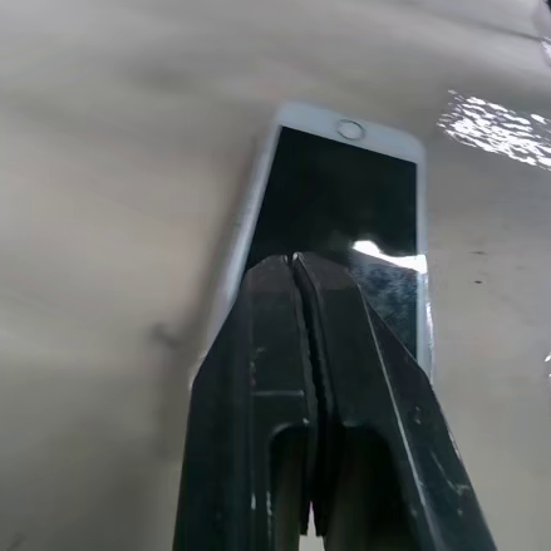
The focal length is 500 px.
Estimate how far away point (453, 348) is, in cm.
14.0
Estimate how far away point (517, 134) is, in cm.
22.7
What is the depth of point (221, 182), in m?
0.169
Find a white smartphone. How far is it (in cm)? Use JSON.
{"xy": [365, 165], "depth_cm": 17.6}
